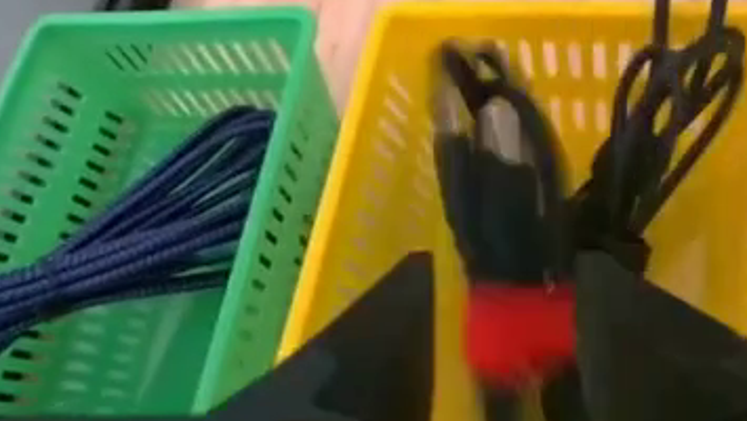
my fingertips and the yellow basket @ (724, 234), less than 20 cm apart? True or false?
True.

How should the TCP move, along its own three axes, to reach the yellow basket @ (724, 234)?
6.9 cm to the right, 2.9 cm down and 8.1 cm forward.

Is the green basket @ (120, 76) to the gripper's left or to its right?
Left.

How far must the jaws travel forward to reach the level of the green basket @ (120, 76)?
15.3 cm.

